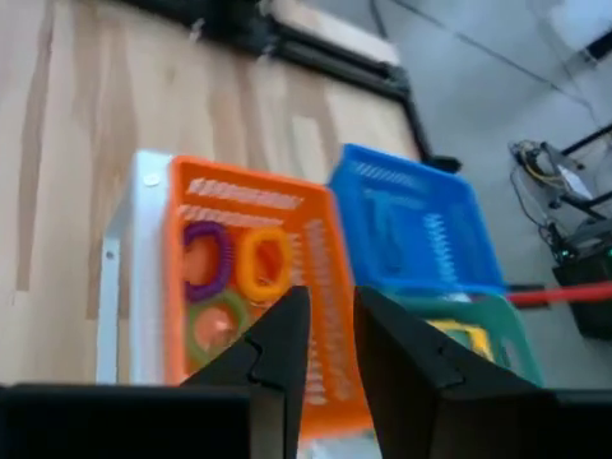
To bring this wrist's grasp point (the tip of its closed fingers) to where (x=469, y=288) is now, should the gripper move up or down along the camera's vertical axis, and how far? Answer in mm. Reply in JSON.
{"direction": "down", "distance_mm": 29}

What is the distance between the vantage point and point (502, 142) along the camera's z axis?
10.522 feet

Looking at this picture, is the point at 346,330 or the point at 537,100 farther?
the point at 537,100

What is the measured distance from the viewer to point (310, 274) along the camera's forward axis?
280mm

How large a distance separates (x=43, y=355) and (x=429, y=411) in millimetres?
345

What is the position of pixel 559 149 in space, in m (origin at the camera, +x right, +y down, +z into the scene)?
(2.185, -0.688, 3.648)

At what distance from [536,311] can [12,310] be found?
2638mm

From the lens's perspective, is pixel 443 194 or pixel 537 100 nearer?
pixel 443 194

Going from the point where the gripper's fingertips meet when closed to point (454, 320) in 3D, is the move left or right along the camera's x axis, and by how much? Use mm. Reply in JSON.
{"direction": "right", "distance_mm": 115}

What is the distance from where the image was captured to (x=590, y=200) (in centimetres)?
321.4

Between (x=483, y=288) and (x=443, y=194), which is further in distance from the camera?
(x=443, y=194)

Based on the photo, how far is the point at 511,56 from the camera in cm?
420.9

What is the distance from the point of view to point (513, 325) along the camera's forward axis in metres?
0.34

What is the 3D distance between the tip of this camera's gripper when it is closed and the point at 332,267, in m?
0.16

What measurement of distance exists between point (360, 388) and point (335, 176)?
0.532 ft

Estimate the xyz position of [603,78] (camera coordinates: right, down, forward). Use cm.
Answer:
(381.0, -193.5, 542.2)

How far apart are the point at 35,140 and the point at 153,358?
0.907 ft

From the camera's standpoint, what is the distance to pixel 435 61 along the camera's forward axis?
3182 millimetres

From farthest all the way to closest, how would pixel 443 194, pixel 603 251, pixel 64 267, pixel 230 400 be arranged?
pixel 603 251, pixel 443 194, pixel 64 267, pixel 230 400

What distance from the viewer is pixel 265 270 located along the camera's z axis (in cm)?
27.8

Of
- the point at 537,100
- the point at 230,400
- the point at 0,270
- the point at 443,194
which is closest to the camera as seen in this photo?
the point at 230,400

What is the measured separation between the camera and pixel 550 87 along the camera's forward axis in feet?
14.76

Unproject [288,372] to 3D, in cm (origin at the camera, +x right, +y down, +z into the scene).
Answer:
(-0.3, 2.2, 6.4)

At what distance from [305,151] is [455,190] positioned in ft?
0.83

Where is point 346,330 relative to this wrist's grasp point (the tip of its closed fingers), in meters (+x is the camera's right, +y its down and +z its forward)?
(0.017, 0.042, 0.142)

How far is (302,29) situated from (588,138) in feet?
11.26

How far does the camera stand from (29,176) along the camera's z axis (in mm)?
364
